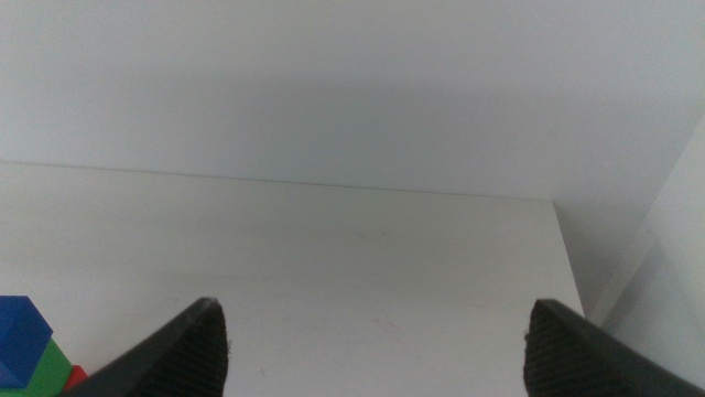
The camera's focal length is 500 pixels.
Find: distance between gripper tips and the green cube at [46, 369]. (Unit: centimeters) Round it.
42 centimeters
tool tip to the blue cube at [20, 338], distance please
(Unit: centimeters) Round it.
38 centimeters
